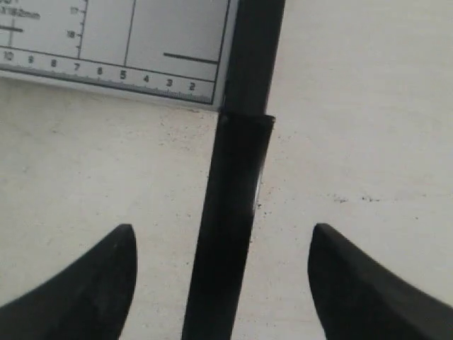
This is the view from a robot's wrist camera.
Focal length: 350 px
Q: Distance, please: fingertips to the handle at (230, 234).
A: 0.8 inches.
